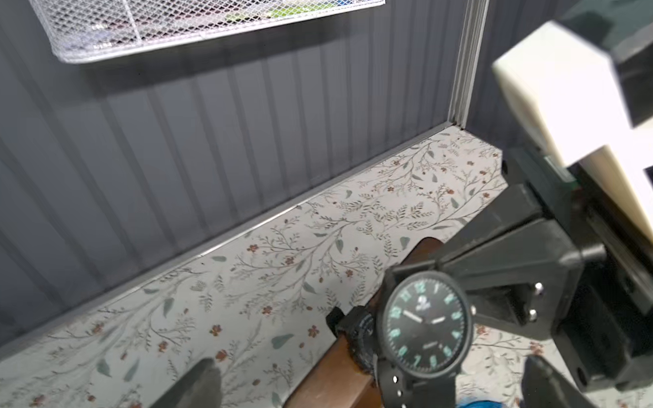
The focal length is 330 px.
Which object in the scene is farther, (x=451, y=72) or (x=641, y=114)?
(x=451, y=72)

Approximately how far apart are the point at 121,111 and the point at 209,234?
25.5cm

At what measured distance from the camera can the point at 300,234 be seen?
0.630 m

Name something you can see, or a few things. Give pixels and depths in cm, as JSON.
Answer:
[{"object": "watch", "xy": [425, 331], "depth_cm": 13.2}]

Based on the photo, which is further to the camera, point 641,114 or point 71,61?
point 71,61

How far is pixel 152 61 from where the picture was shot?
1.503ft

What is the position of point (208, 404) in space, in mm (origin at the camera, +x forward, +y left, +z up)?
(98, 31, -51)

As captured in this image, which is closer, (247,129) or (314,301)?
(314,301)

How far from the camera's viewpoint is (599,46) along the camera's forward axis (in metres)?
0.073

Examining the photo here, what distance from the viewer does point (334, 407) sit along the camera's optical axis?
0.285m

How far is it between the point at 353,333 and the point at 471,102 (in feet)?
2.553

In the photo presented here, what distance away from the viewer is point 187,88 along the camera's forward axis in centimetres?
49.8

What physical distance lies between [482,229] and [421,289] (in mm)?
41

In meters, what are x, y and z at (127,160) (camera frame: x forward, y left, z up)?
(0.505, 0.277, 0.060)

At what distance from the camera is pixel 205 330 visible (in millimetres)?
514

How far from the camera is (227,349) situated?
491mm

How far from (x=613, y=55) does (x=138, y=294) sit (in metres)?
0.638

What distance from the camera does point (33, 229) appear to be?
0.488 metres
